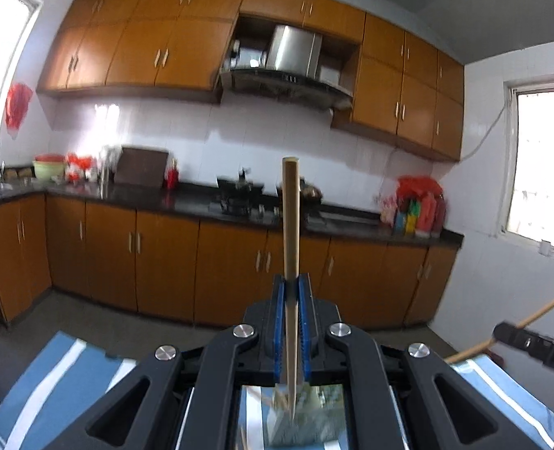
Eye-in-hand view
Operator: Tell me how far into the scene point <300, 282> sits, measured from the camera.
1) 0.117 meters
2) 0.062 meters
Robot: 1
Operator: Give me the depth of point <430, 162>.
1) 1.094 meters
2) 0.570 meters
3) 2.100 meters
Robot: 3
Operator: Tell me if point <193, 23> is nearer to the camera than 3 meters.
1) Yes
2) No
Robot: 1
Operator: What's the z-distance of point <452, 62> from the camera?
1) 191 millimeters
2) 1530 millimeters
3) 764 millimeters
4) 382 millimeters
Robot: 2
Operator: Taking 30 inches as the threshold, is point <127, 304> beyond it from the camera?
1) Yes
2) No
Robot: 1
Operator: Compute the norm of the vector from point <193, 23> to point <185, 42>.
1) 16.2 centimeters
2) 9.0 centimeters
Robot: 1
